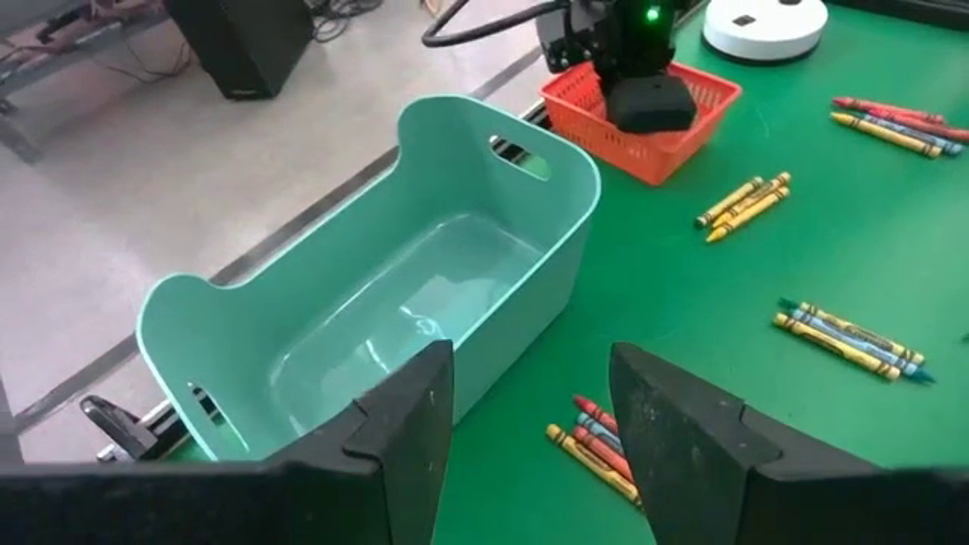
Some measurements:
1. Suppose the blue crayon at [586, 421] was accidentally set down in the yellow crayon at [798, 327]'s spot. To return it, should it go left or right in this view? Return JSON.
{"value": "left"}
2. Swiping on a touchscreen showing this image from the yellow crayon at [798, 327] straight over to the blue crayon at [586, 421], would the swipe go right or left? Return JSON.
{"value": "left"}
